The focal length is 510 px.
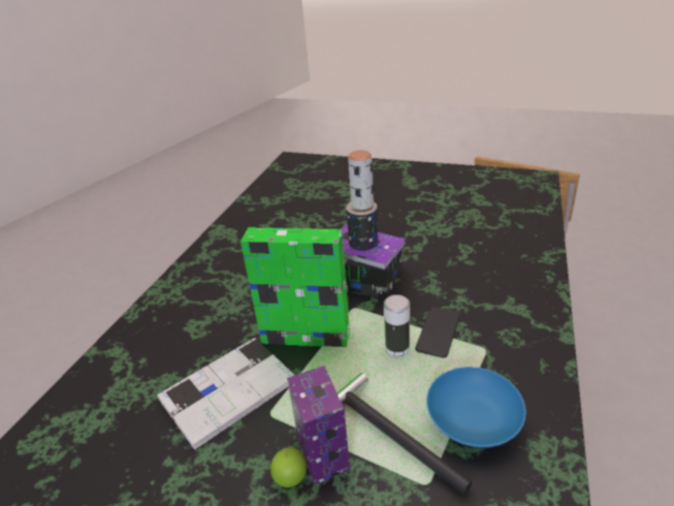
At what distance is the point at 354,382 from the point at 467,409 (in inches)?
8.67

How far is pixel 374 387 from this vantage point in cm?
103.9

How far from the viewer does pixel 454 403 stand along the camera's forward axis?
986 millimetres

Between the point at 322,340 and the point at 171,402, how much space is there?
324mm

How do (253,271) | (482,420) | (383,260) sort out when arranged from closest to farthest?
(482,420) < (253,271) < (383,260)

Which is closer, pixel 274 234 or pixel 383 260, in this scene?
pixel 274 234

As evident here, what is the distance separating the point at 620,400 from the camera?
2.087 m

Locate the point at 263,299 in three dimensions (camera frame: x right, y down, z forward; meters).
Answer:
(-0.154, 0.099, 1.092)

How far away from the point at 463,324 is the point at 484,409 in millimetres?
237

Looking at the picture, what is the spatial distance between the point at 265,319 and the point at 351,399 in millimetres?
262

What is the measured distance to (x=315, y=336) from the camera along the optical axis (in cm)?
113.0

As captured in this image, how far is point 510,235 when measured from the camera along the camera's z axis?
1448 mm

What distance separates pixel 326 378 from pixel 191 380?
358 millimetres

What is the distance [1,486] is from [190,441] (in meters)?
0.317

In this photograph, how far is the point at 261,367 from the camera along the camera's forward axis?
1090 mm

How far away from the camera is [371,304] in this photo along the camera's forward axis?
1251 millimetres

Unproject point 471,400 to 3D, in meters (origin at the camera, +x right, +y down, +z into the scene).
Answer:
(0.258, 0.284, 0.989)

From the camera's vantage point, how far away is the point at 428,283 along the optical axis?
1299 mm

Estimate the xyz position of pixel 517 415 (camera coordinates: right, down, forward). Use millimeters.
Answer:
(327, 295, 926)

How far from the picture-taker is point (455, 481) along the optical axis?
839 millimetres

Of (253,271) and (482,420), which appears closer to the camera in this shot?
(482,420)

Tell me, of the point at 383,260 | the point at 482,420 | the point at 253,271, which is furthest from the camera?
the point at 383,260
